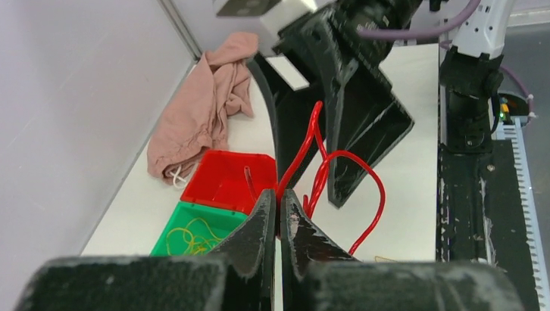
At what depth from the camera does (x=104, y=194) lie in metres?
0.797

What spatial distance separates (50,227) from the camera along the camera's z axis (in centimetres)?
68.6

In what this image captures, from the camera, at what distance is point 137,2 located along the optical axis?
0.869 m

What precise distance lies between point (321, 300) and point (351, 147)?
7.82 inches

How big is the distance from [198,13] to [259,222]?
3.249ft

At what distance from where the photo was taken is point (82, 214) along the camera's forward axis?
0.749 metres

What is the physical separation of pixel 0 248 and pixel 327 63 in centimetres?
70.9

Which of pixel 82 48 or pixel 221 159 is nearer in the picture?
pixel 221 159

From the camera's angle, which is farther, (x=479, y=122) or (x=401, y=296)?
(x=479, y=122)

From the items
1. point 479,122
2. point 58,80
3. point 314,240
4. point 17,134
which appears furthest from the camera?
point 58,80

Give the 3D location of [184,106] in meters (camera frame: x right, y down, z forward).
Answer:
(-0.228, -0.124, 0.831)

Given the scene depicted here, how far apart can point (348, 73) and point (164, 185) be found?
642mm

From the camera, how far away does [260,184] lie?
657mm

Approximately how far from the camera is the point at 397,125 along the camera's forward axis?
22.7 cm

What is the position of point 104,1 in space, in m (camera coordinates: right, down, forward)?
(-0.407, -0.366, 0.781)

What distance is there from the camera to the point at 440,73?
1.772ft

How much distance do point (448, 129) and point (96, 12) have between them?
0.809 m

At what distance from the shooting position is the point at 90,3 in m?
0.750

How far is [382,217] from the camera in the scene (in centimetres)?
54.6

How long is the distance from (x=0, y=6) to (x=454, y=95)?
828mm

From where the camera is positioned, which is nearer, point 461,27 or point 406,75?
point 461,27

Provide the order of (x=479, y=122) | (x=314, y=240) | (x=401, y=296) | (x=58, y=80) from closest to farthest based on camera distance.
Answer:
(x=401, y=296) → (x=314, y=240) → (x=479, y=122) → (x=58, y=80)

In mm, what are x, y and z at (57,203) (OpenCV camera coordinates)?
(-460, 101, 697)
